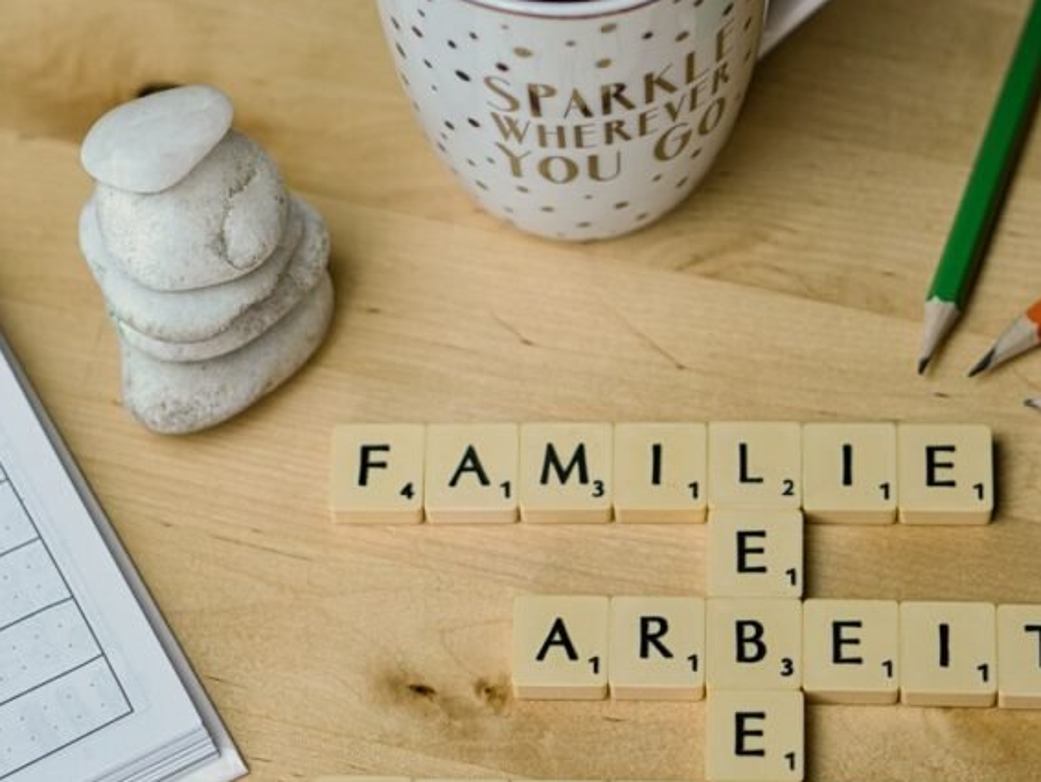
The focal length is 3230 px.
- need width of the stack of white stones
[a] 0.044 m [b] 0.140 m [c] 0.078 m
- [a] 0.044 m
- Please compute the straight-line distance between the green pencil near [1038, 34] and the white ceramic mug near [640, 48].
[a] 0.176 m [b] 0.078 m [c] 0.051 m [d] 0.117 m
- [d] 0.117 m
